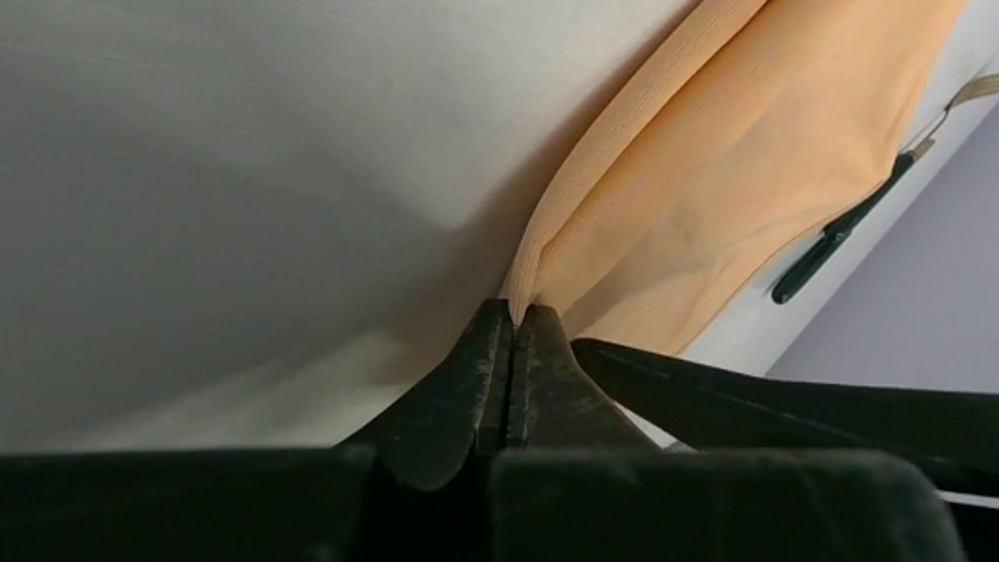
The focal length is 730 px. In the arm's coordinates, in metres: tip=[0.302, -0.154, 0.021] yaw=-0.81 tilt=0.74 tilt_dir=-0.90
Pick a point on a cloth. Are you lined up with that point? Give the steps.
Cloth: at (762, 173)
Where the gripper would land if it went straight down: (475, 270)
Offset right in the image ≈ 0.105 m
Offset up in the image ≈ -0.046 m (as if seen from straight overhead; perspective puts the point's pixel above the landing spot)
Image right, in the arm's axes = (cos(yaw), sin(yaw)) = (cos(-0.81), sin(-0.81)) = (0.689, -0.724)
Image up, in the arm's axes = (-sin(yaw), cos(yaw)) = (0.724, 0.689)
Move = offset right × image right + offset up × image up = 0.105 × (0.689, -0.724) + (-0.046) × (0.724, 0.689) = (0.039, -0.108) m
Target = tip + move = (0.302, -0.154) + (0.039, -0.108) = (0.341, -0.262) m
Length of the move = √(0.039² + (-0.108)²) = 0.115 m
Lined up (within 0.02 m)? 0.115 ≥ 0.02, so no
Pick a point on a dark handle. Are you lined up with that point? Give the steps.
Dark handle: at (805, 266)
Where the gripper would land if it went straight down: (475, 270)
Offset right in the image ≈ 0.238 m
Offset up in the image ≈ -0.250 m
Image right, in the arm's axes = (cos(yaw), sin(yaw)) = (cos(-0.81), sin(-0.81)) = (0.689, -0.724)
Image up, in the arm's axes = (-sin(yaw), cos(yaw)) = (0.724, 0.689)
Move = offset right × image right + offset up × image up = 0.238 × (0.689, -0.724) + (-0.250) × (0.724, 0.689) = (-0.017, -0.345) m
Target = tip + move = (0.302, -0.154) + (-0.017, -0.345) = (0.285, -0.499) m
Length of the move = √((-0.017)² + (-0.345)²) = 0.345 m
Lined up (within 0.02 m)? 0.345 ≥ 0.02, so no
